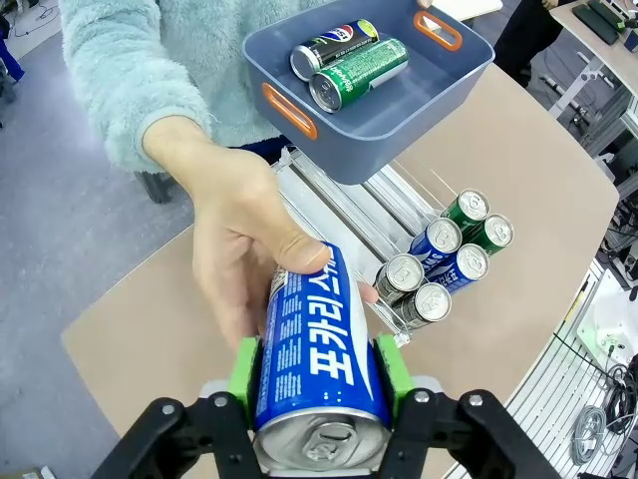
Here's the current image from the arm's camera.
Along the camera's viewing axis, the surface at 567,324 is 73.5 cm out.
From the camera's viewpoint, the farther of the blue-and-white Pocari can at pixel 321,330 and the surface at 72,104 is the surface at 72,104.
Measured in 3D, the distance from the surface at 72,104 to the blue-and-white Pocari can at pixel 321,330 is 234.7 cm.
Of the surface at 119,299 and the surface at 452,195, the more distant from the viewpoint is the surface at 452,195.
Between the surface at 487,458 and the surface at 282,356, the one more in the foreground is the surface at 487,458.
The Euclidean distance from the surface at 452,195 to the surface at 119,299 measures 63.1 cm.
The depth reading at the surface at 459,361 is 55.0 cm.
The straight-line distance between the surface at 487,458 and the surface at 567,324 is 87.8 cm.
